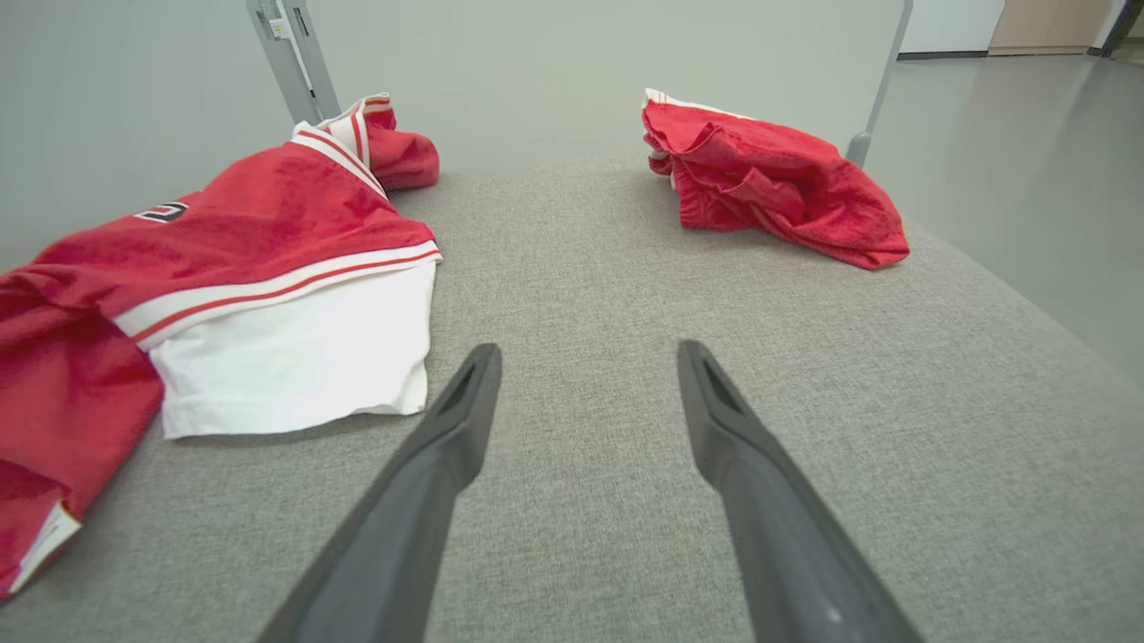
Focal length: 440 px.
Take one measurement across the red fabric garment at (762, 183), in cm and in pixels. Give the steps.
True size ≈ 18.3 cm
Endpoints: (652, 153), (900, 222)
Apparent size = √((900 − 652)² + (222 − 153)²) = 257 px
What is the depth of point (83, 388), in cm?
19.1
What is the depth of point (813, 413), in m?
0.199
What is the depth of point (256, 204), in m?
0.242
